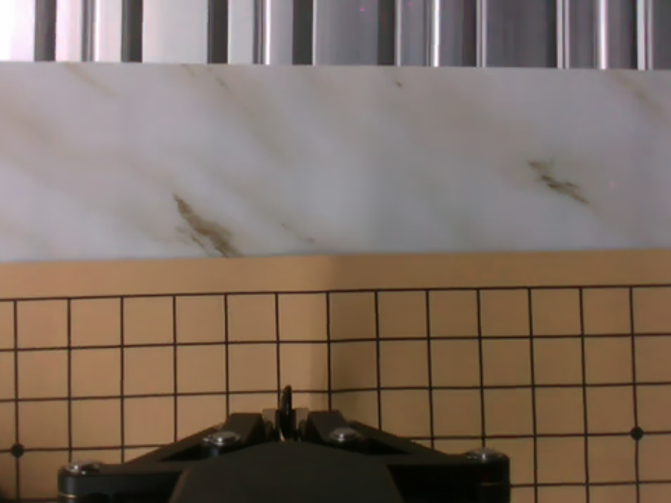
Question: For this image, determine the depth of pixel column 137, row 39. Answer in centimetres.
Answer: ~29.1 centimetres

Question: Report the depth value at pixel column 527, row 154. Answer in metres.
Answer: ~0.304 metres

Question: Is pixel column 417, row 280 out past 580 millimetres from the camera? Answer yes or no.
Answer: no

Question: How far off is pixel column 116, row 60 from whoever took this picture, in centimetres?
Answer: ~28.9 centimetres

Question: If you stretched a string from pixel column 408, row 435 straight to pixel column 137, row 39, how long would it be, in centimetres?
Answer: ~22.3 centimetres

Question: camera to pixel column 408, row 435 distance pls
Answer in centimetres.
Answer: ~29.5 centimetres

